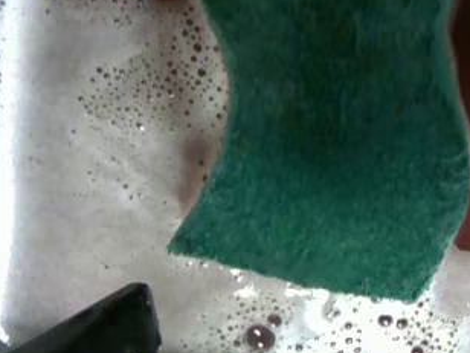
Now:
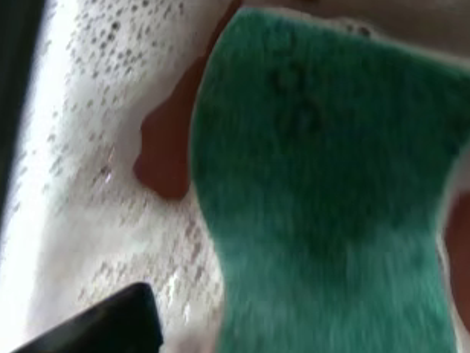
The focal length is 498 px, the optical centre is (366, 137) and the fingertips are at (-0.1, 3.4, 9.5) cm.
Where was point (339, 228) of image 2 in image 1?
out of view
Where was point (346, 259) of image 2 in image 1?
[355, 30]
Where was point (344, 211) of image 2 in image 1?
out of view
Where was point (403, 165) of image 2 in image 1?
out of view
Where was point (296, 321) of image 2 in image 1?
[305, 97]
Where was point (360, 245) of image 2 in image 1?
[370, 17]
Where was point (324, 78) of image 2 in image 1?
out of view
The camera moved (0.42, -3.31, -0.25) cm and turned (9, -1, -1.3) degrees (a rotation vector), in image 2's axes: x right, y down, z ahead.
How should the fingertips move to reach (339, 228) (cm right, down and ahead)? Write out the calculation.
Same point in image 1: out of view, so can't triangulate
Depth by eye ≈ 11.6 cm
Right of the camera = (x − centre x) × depth ÷ focal length = (339 − 366) × 11.6 ÷ 498 = -0.6 cm
Down from the camera = (y − centre y) × depth ÷ focal length = (228 − 137) × 11.6 ÷ 498 = 2.1 cm
From the fingertips = (right, down, depth) − fingertips = (-0.6, 2.1, 11.6) − (-0.1, 3.4, 9.5) = (-0.5, -1.3, 2.1) cm
Is that point where the fingertips would close? no
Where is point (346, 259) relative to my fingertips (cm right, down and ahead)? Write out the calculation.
Same point in image 1: (355, 30)
Lens distortion: small
Without the rotation = (355, 30) rotated by (-9, 1, 1.3) degrees = (365, 110)
Shift in y = 110 − 259 = -149 px
Pixels from centre = 110 − 137 = -27 px
Depth = (focal length × move down − pixels from centre × move ahead) ÷ shift = (498 × (-3.31) − (-27) × (-0.25)) ÷ (-149) = (-1648.38 − 6.75) ÷ (-149) = -1655.13 ÷ (-149) = 11.1 cm
Right of the camera = (x − centre x) × depth ÷ focal length = (346 − 366) × 11.1 ÷ 498 = -0.4 cm
Down from the camera = (y − centre y) × depth ÷ focal length = (259 − 137) × 11.1 ÷ 498 = 2.7 cm
From the fingertips = (right, down, depth) − fingertips = (-0.4, 2.7, 11.1) − (-0.1, 3.4, 9.5) = (-0.3, -0.7, 1.6) cm
Is that point where the fingertips would close? no
